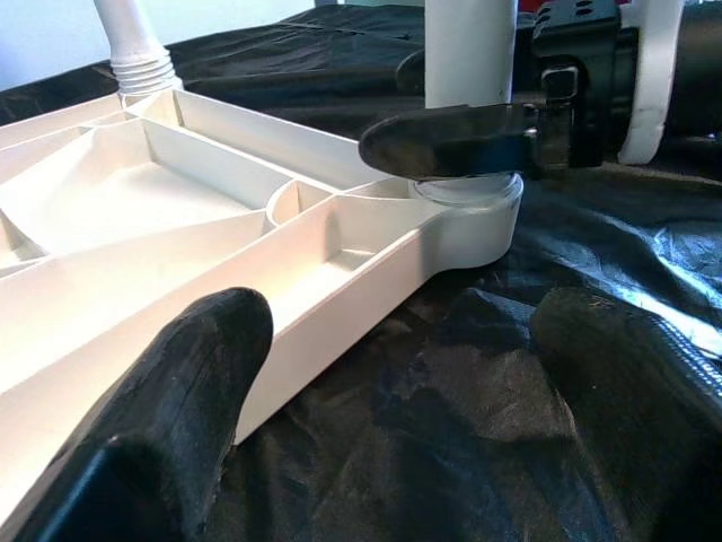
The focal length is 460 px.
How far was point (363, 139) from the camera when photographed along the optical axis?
0.182 metres

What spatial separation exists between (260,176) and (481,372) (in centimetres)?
15.5

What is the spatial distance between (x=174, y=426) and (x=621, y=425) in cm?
6.6

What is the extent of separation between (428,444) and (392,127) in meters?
0.112

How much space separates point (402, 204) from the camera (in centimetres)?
19.7

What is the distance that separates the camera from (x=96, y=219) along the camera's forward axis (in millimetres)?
267

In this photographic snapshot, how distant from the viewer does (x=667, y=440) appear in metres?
0.063

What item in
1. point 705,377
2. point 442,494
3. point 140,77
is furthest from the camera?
point 140,77

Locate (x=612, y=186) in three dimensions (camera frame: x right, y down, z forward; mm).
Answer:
(134, -46, 248)

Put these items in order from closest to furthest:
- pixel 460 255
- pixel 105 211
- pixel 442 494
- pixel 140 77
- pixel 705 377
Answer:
pixel 705 377
pixel 442 494
pixel 460 255
pixel 105 211
pixel 140 77

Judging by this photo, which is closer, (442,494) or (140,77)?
(442,494)

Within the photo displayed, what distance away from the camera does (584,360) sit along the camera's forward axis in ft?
0.260

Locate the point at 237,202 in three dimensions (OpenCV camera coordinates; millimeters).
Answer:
(-74, -41, 270)

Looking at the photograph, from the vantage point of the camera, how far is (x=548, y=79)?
5.78 inches

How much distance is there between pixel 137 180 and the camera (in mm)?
313

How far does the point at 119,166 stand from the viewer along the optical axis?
1.061 feet

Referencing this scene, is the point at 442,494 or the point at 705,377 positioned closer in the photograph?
the point at 705,377

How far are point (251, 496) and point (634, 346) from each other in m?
0.112

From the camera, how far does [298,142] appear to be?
264 mm

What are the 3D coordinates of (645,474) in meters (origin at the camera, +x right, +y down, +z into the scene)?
(0.041, 0.029, 0.067)

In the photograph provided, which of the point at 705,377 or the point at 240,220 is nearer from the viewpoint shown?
the point at 705,377

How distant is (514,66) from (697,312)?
0.116 m

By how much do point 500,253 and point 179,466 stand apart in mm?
171
